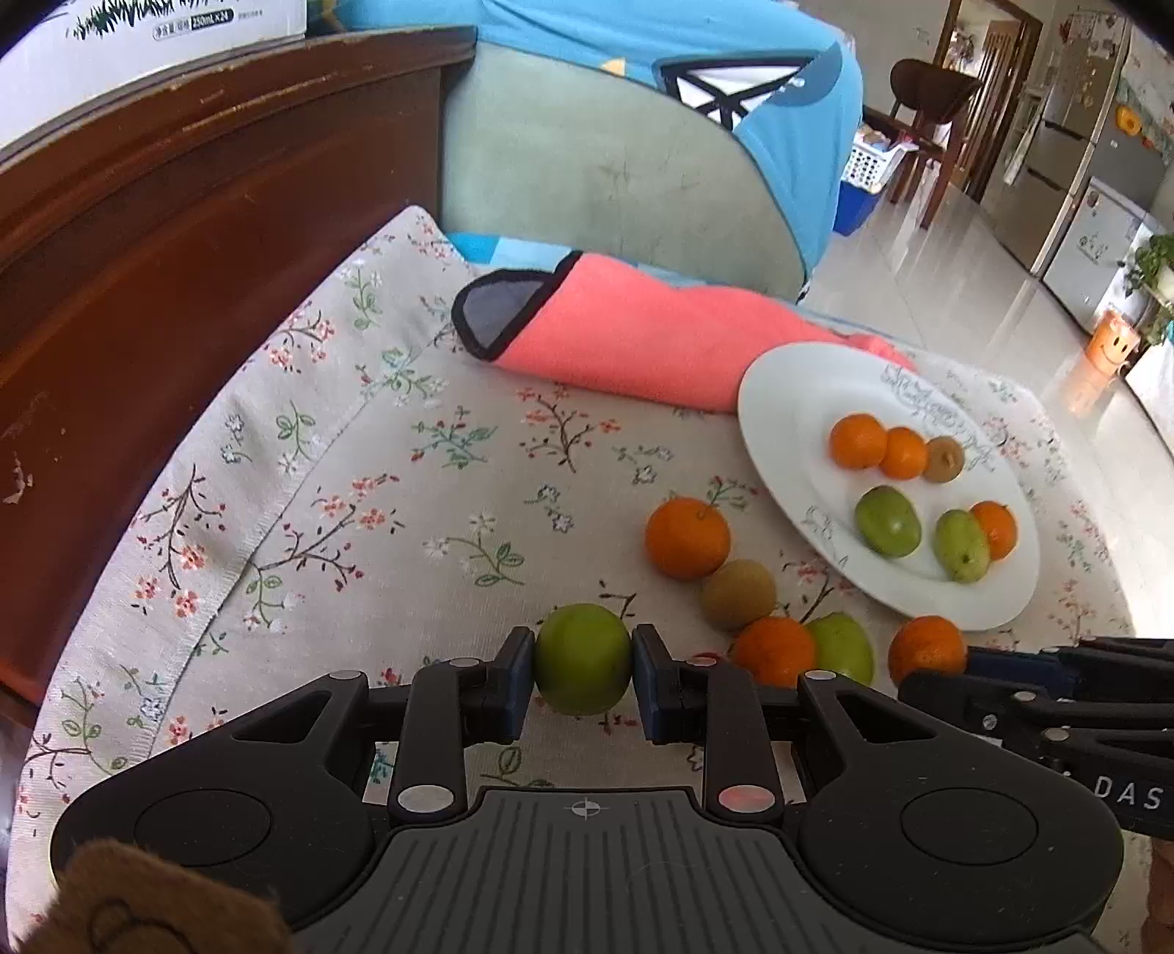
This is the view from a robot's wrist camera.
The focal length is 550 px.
<question>Is the floral cloth @ [376, 501] closer to the left or right edge of the photo?</question>
<answer>left</answer>
<question>Suppose a cable pulls the larger orange @ [687, 534] and the green fruit @ [585, 647] toward the lens at the same speed. Does the green fruit @ [585, 647] arrive first?</question>
<answer>yes</answer>
<question>Which way should the wrist camera pan, right or left, to push the white plate @ [797, 389] out of the image soonest?</question>
<answer>left</answer>
<question>If the robot turned its wrist camera as little as possible so that the white plate @ [797, 389] just slipped out of view, would it turn left or right?</question>
<answer>left</answer>
